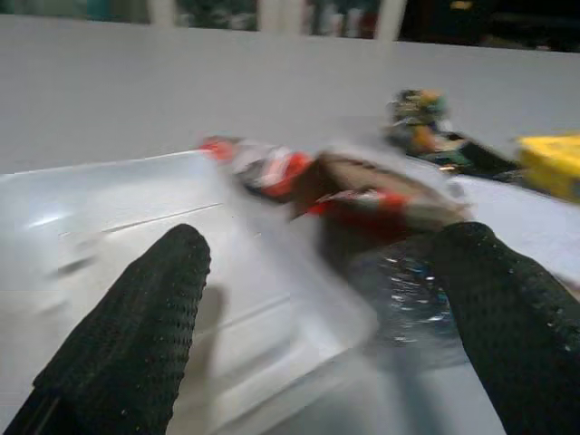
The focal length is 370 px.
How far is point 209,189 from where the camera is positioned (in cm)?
20.5

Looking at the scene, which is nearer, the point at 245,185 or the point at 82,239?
the point at 82,239

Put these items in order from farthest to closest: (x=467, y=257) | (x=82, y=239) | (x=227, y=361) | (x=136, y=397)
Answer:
(x=82, y=239)
(x=227, y=361)
(x=467, y=257)
(x=136, y=397)

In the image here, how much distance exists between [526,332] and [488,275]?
0.014 meters

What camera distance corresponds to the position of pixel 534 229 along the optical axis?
16.4 centimetres

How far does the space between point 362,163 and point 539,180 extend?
0.171m

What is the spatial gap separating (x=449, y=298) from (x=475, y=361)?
0.70 inches

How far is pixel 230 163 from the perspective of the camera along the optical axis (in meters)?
0.235

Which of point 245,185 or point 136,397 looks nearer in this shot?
point 136,397

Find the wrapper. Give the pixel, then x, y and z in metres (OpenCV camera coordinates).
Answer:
[362,194], at (0.030, -0.010, 0.158)

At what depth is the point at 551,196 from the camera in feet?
0.840

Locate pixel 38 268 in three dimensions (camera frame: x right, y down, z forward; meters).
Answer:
(-0.103, 0.020, 0.148)

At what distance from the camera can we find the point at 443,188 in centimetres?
16.9

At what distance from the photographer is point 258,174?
0.744 feet

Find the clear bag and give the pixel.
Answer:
(410, 294)

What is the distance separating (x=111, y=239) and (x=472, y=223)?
144 mm

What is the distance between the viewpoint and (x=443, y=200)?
6.12 inches

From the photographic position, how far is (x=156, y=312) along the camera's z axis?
6.7 cm

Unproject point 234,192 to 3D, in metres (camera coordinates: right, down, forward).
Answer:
(-0.033, -0.015, 0.211)
